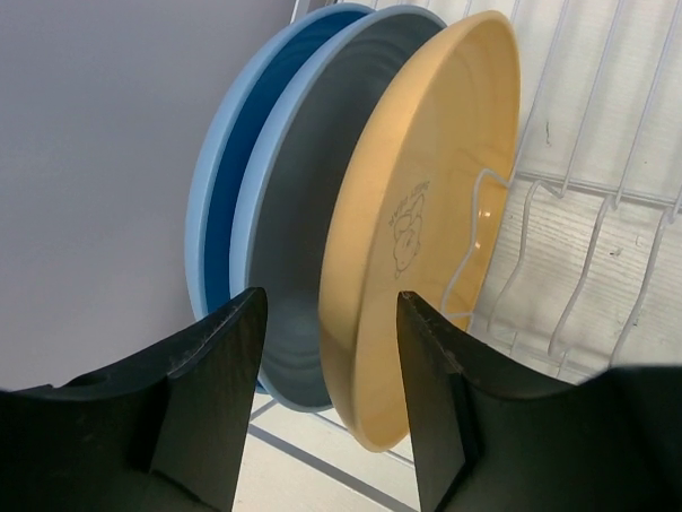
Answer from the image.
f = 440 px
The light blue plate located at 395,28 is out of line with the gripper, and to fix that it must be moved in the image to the left.
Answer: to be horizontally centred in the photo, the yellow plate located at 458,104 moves left.
